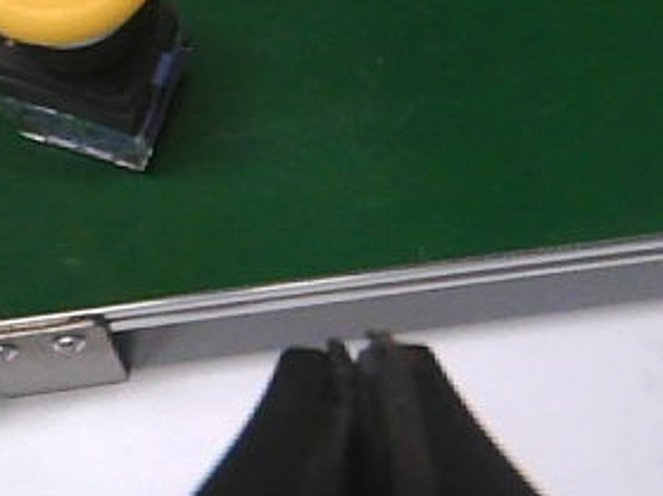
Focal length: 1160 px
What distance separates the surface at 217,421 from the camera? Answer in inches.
13.1 inches.

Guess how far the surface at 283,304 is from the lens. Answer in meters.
0.287 meters.

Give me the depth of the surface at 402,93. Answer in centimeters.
28.9 centimeters.

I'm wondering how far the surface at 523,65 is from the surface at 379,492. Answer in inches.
8.2 inches.

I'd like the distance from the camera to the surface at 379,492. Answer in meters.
0.101 meters.

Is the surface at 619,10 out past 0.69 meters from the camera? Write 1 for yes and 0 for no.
0

